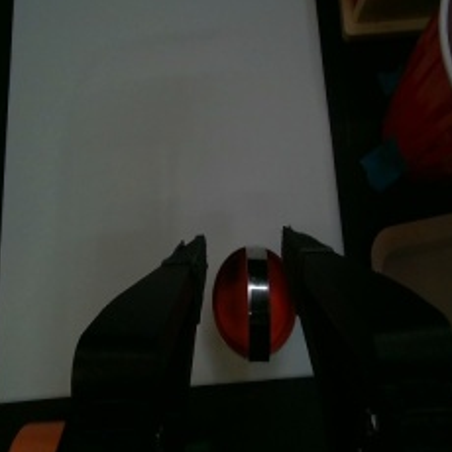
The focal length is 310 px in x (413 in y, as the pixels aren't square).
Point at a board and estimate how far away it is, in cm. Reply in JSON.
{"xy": [134, 136], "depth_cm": 23.7}
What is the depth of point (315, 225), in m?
0.22
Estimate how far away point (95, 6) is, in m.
0.25
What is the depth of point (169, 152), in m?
0.23
